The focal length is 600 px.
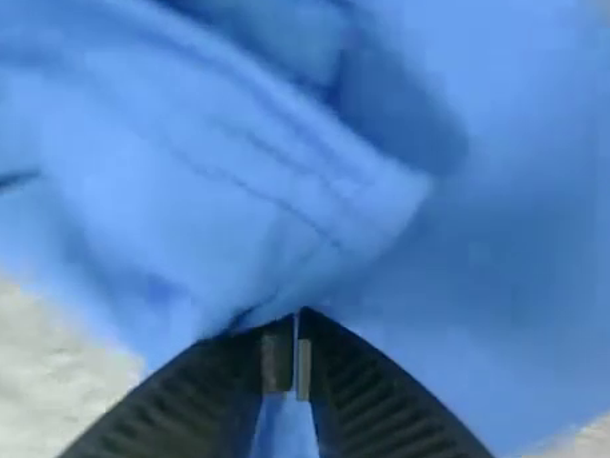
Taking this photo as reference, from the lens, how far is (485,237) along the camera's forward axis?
13.5 centimetres

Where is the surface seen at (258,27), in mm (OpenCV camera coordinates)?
(-9, -39, 116)

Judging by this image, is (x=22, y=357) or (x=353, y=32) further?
(x=22, y=357)

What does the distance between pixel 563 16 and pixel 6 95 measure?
0.112 meters

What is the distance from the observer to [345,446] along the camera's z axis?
0.093 meters

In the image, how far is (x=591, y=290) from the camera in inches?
5.45

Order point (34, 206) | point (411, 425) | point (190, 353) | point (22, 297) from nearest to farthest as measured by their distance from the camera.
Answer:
1. point (411, 425)
2. point (190, 353)
3. point (34, 206)
4. point (22, 297)

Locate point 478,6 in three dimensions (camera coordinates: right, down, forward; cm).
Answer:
(3.3, -4.2, 11.1)

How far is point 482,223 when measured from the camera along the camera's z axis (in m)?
0.133

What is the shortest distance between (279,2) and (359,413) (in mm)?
76

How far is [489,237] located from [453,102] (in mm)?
33

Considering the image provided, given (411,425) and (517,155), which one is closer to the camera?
(411,425)

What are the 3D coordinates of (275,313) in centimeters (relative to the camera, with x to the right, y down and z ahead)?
(-0.7, 1.9, 13.5)

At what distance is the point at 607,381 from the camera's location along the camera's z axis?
0.492ft

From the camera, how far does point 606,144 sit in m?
0.122

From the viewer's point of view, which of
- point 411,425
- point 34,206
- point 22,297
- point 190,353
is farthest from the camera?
point 22,297

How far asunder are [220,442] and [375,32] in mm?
79

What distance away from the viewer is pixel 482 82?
0.386 ft

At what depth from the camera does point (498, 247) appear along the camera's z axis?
0.136m

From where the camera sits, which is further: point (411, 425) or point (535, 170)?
point (535, 170)

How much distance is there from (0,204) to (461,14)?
10.6cm

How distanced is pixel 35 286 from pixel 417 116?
0.108 meters

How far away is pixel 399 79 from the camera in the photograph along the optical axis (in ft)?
0.392
